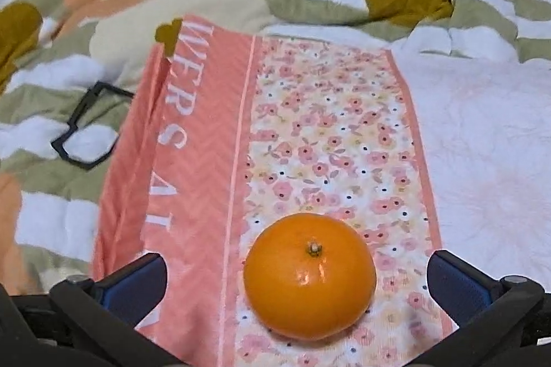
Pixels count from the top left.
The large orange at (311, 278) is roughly 57 millimetres across.
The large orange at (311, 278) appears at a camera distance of 165 millimetres.
